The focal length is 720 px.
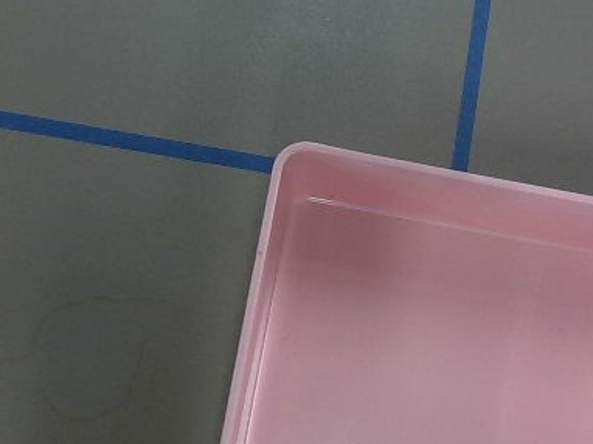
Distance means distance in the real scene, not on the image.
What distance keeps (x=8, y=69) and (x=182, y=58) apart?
10.2cm

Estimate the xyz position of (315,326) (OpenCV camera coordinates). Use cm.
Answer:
(1.2, 6.2, 42.3)

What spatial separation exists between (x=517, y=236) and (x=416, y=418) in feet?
0.409

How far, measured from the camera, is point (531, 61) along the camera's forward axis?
0.446 meters

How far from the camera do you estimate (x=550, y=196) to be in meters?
0.336

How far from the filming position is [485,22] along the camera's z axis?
0.448 metres

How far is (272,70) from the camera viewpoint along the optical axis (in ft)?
1.443

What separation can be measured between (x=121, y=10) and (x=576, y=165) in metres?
0.296

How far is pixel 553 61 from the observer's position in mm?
447

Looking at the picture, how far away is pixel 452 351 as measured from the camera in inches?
16.68

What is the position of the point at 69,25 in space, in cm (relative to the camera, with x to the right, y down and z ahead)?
(-13.7, -11.8, 43.8)

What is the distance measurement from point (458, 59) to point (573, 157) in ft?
0.310

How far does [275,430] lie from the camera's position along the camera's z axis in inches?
16.38

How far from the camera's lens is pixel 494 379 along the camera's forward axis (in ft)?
1.386

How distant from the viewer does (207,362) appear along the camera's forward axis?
1.380 ft

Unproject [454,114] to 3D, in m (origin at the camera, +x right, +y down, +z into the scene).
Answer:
(0.098, -0.067, 0.441)

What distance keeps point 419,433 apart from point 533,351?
0.276 ft

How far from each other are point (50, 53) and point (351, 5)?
18.5 centimetres
